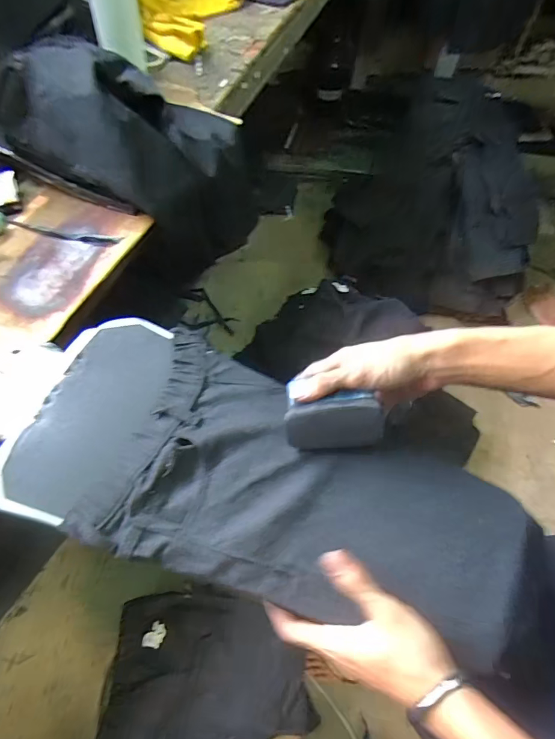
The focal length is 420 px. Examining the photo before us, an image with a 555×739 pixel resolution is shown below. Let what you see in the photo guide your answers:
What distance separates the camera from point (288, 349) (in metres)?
1.00

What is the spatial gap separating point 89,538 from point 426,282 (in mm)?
1441

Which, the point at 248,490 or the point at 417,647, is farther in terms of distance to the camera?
the point at 248,490

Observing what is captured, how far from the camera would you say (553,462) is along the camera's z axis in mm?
1358

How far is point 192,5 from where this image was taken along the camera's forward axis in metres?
0.94

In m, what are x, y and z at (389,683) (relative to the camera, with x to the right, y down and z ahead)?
(0.088, 0.250, 0.309)

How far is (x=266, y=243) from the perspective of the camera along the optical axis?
1.73m

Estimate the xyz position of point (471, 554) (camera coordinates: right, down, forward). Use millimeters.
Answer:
(176, 174, 385)

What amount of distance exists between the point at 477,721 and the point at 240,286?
57.18 inches

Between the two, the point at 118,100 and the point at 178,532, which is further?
the point at 118,100

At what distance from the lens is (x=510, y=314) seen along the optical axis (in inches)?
63.06

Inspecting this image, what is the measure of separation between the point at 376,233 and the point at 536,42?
1.22 metres

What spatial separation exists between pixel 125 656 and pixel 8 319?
573 mm

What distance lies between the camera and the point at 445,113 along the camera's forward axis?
1550 mm

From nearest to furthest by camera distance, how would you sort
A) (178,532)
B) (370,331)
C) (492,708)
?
(492,708), (178,532), (370,331)

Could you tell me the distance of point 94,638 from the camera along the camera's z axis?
3.112ft

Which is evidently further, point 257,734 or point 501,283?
point 501,283

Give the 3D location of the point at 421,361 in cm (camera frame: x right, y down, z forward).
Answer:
(12.6, -0.2, 39.3)

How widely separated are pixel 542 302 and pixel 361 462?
4.951ft

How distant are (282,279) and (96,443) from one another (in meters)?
1.33

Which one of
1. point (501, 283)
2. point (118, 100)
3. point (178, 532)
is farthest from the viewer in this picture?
point (501, 283)

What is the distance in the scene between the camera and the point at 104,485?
380mm

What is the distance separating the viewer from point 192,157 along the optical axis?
66.4cm
